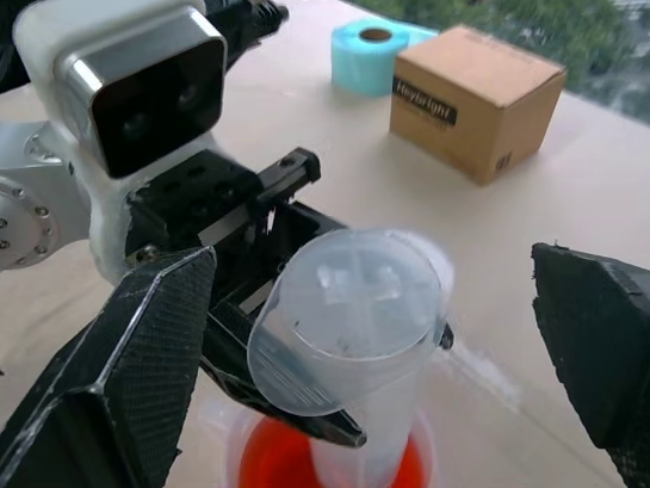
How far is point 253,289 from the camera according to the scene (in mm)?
168

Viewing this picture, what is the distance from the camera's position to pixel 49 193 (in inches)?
8.01

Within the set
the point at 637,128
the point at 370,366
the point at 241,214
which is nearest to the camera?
the point at 370,366

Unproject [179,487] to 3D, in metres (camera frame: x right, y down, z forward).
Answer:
(-0.086, 0.143, 0.277)

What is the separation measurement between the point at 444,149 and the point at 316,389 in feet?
1.232

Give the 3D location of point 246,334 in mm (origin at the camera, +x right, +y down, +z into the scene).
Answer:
(-23, 26, 137)

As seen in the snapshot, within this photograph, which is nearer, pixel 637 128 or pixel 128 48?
pixel 128 48

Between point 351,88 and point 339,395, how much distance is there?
1.612ft

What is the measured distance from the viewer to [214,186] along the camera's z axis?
0.505ft

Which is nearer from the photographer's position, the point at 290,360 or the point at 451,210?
the point at 290,360

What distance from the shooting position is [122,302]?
72 millimetres

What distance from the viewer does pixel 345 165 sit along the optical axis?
470 millimetres

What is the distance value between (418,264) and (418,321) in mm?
17

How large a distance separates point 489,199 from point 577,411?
368mm

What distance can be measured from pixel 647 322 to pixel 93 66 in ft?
0.398

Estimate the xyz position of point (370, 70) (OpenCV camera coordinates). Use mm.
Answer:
(51, -195, 526)

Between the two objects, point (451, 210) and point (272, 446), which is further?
point (451, 210)

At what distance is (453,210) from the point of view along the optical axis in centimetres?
42.1

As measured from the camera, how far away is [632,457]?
0.234 ft

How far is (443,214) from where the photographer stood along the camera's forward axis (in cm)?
42.0

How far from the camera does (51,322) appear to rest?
36.0cm

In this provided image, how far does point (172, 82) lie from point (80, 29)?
2.4 cm

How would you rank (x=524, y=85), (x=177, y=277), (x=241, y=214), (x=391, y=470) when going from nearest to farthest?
(x=177, y=277) → (x=241, y=214) → (x=391, y=470) → (x=524, y=85)
